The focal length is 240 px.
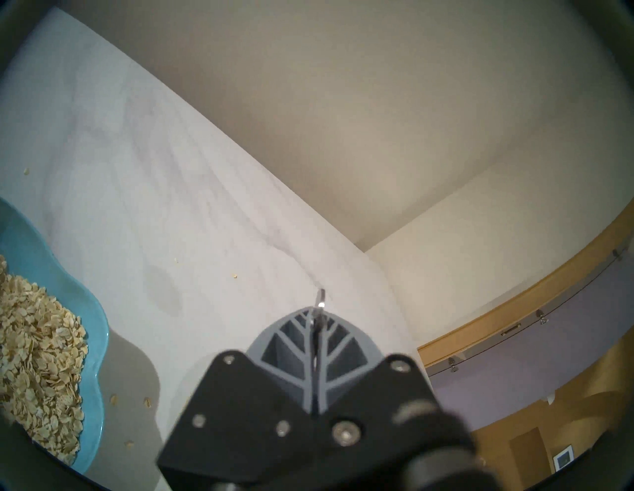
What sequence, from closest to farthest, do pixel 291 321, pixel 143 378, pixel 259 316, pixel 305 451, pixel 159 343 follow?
pixel 305 451 < pixel 291 321 < pixel 143 378 < pixel 159 343 < pixel 259 316

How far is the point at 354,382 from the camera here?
0.070m

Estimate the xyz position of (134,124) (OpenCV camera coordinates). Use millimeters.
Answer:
(-322, -216, 368)

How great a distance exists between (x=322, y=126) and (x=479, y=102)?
656mm

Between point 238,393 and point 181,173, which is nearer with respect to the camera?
point 238,393

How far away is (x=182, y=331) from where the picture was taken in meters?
0.254

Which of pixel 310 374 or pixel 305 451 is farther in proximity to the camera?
pixel 310 374

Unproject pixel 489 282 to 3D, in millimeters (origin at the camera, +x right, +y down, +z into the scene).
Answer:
(699, 145, 903)

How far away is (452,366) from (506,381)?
41.1 cm

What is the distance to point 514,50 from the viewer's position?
0.683 m

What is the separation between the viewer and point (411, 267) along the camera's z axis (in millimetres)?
1169

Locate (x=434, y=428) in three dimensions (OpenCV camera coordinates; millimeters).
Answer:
(26, 39, 46)

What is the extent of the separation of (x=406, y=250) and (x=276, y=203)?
83.1 cm

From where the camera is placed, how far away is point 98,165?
0.884 feet

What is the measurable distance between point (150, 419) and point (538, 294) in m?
1.377

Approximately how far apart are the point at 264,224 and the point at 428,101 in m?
0.790

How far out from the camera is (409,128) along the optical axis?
0.903m

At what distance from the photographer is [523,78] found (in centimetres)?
76.9

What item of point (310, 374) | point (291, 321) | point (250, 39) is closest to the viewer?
point (310, 374)

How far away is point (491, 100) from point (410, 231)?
2.322 ft

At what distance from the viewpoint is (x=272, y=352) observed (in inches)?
3.56

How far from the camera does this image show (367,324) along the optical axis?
66.7cm

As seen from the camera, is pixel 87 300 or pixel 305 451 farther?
pixel 87 300
